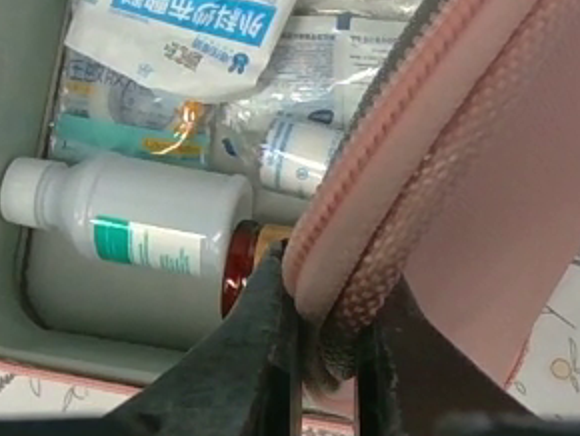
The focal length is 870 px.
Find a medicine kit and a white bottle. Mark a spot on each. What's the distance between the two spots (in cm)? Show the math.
Medicine kit: pixel (483, 135), depth ~ 10.0 cm
White bottle: pixel (147, 215), depth ~ 34.1 cm
Gap in the image plane ~ 9.4 cm
Depth gap = 34.1 - 10.0 = 24.1 cm
Distance = sqrt(gap in the image plane**2 + depth gap**2) = sqrt(9.4**2 + 24.1**2) = 25.9 cm
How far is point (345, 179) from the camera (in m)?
0.101
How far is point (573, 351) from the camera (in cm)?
37.1
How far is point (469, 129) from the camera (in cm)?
9.8
